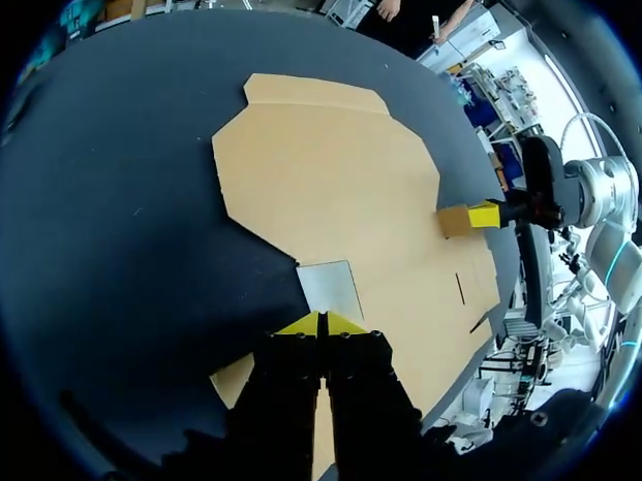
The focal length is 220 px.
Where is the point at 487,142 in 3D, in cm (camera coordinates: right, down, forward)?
(277.4, -160.5, 257.8)

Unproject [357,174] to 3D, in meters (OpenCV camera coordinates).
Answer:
(0.032, -0.059, 0.187)

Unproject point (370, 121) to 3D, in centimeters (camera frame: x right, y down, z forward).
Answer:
(5.6, -13.6, 21.8)

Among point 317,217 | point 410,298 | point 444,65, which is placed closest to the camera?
point 317,217

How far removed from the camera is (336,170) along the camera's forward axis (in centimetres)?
17.7

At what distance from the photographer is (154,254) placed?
0.10 m

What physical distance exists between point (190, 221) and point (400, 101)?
328 millimetres

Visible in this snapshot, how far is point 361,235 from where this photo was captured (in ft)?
0.57

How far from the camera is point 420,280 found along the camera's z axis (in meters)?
0.20

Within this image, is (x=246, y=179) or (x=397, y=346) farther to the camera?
(x=397, y=346)

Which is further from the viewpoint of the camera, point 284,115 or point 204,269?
point 284,115

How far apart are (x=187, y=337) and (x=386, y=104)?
331mm

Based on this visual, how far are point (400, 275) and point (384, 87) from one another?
277mm

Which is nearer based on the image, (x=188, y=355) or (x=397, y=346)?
(x=188, y=355)

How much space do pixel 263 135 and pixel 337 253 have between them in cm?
10.8

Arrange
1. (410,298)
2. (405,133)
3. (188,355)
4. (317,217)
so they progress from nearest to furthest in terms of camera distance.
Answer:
(188,355) → (317,217) → (410,298) → (405,133)

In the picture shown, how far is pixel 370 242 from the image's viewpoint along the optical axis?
17.8cm

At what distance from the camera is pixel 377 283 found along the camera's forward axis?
0.17 meters

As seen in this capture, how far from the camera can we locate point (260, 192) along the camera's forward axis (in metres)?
0.14

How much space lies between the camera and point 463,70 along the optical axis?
7.903ft

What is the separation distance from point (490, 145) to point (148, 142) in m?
4.16

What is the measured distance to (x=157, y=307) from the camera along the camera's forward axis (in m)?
0.10

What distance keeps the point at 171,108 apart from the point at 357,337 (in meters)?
0.20
